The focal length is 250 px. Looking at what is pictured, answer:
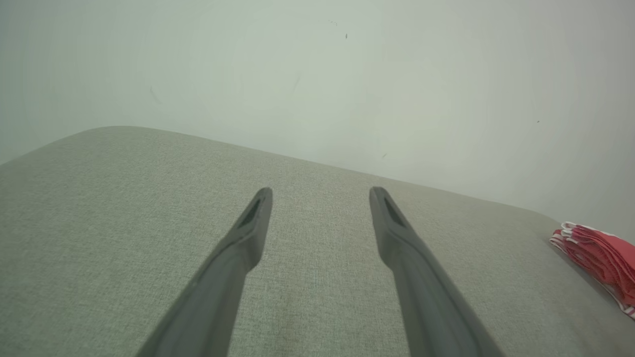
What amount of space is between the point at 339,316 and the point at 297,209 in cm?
14.1

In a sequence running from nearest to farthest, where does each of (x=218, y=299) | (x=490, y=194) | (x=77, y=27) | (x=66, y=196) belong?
(x=218, y=299), (x=66, y=196), (x=77, y=27), (x=490, y=194)

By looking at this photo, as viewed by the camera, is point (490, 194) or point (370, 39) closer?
point (370, 39)

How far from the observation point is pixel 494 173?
2.245 feet

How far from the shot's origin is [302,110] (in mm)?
589

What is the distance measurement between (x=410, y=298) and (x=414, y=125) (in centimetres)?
61.9

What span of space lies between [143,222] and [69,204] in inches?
3.22

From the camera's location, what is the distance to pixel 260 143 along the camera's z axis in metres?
0.619

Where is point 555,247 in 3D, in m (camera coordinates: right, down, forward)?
(0.430, 0.124, 0.406)

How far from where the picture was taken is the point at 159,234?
22.5cm

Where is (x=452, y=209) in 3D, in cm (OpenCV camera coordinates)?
(24.7, 5.6, 42.9)

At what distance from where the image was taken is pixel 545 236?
0.441 m

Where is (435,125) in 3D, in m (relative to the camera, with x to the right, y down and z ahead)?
(0.307, -0.137, 0.619)

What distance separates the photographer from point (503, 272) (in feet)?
0.985

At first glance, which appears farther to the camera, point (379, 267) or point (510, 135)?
point (510, 135)

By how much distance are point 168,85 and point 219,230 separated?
472 millimetres

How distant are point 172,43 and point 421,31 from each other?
0.544 m

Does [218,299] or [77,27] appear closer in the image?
[218,299]

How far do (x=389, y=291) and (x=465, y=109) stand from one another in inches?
22.08

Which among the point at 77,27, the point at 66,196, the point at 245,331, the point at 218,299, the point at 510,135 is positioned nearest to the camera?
the point at 218,299

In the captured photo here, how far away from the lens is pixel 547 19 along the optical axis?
0.521 meters

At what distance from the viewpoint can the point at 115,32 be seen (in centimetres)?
50.0

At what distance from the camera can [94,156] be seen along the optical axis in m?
0.320
